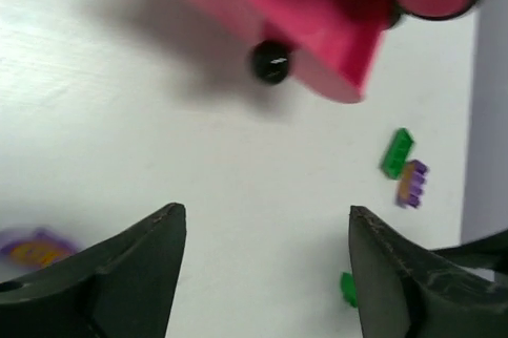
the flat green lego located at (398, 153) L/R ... Right
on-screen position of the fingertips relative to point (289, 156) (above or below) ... Below
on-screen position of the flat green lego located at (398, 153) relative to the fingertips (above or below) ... Above
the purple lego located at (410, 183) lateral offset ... Right by 0.18 m
